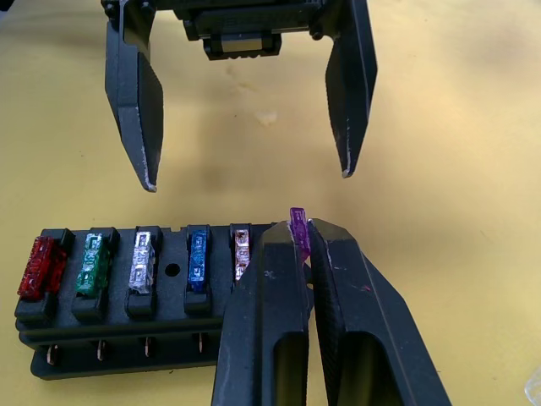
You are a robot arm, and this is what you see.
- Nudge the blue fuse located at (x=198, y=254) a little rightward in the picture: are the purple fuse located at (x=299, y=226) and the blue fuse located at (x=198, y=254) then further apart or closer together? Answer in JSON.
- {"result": "closer together"}
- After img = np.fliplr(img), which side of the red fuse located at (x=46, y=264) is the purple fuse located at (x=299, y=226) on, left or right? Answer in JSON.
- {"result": "left"}
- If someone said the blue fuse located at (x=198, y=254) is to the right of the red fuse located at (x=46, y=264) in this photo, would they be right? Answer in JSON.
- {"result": "yes"}
